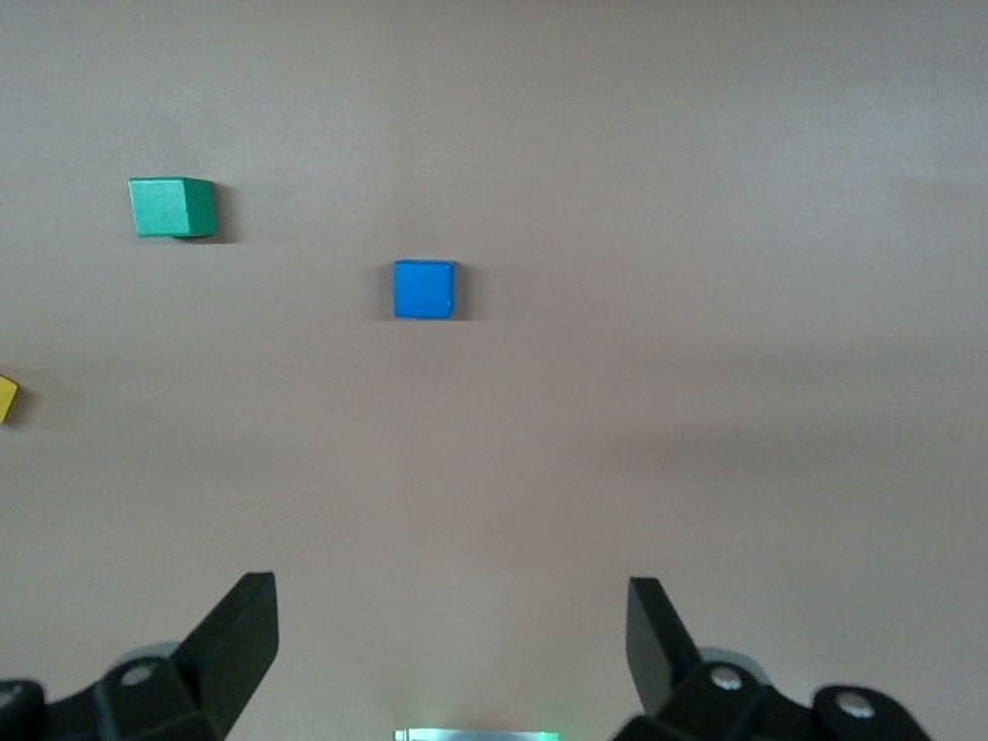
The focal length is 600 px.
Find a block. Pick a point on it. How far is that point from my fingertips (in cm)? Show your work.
Where the fingertips would meet: at (458, 590), depth ≈ 16.4 cm
Block: at (173, 207), depth ≈ 51.0 cm
Ahead = object depth - fingertip depth = 51.0 - 16.4 = 34.6 cm
Right of the fingertips ≈ -26.8 cm
Down from the fingertips ≈ -20.2 cm
Total distance = sqrt(ahead^2 + right^2 + down^2) = sqrt(34.6^2 + (-26.8)^2 + (-20.2)^2) = 48.2 cm
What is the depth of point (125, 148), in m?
0.548
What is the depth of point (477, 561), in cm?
64.2
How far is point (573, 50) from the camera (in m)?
0.523
